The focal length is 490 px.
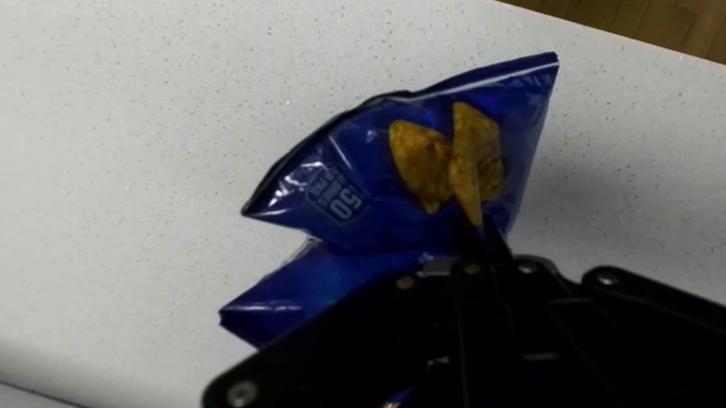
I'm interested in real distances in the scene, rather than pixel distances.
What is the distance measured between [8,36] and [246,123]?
0.253 m

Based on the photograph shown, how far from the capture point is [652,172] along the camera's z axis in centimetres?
43.1

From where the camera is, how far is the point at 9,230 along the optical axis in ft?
1.935

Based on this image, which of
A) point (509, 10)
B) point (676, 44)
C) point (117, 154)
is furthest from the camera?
point (676, 44)

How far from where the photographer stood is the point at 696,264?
455 mm

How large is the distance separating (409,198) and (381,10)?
1.040 feet

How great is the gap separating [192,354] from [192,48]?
0.363m

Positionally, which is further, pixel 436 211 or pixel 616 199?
pixel 616 199

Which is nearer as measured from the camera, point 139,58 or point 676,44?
point 139,58

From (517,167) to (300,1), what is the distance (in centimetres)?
33.7

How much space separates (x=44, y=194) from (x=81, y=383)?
0.268m

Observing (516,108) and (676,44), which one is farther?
(676,44)

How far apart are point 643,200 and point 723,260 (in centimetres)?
10.0

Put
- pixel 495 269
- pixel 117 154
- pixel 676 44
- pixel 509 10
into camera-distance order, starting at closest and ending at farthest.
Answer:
1. pixel 495 269
2. pixel 509 10
3. pixel 117 154
4. pixel 676 44

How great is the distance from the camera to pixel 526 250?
1.579 ft

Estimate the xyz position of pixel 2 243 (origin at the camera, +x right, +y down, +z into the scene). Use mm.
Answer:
(-428, 47, 600)

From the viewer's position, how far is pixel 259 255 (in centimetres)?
53.8

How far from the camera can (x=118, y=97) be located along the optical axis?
50.1 cm

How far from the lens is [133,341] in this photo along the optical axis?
2.028 feet

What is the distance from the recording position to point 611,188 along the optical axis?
44.3cm

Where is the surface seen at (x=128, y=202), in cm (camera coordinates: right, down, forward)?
(-25.6, -0.2, 54.5)

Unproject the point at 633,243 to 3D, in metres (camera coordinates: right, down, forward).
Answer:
(0.260, 0.038, 0.459)

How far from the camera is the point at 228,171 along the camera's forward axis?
1.666 ft
